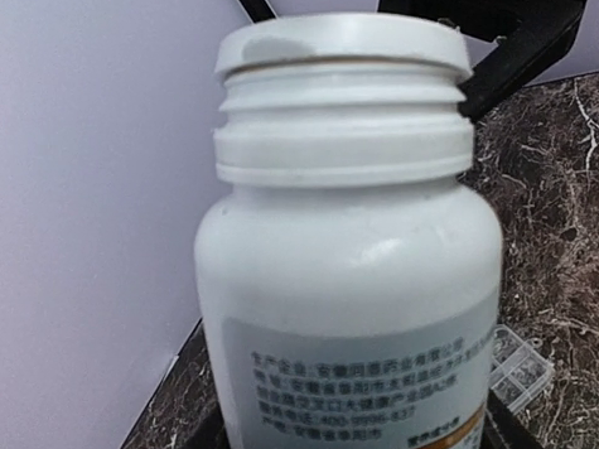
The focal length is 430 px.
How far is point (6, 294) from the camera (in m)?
0.384
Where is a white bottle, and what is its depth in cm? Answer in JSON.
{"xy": [348, 257], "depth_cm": 4.9}
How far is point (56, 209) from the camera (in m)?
0.454
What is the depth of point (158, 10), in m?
0.610
